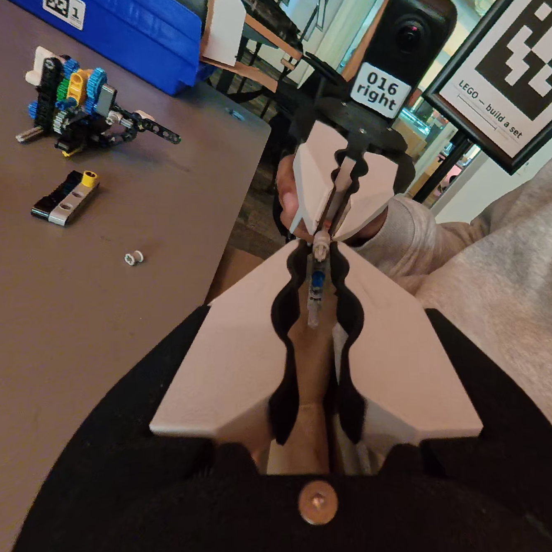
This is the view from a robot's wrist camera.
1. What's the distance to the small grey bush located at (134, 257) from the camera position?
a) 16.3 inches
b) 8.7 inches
b
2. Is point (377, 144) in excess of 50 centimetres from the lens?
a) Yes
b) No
b
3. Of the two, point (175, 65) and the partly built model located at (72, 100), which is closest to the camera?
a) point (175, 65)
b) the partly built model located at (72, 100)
b
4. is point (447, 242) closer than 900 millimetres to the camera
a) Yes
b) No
a
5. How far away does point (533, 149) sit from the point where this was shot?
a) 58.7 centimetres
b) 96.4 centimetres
a
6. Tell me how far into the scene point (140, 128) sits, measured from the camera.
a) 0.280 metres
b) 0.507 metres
a
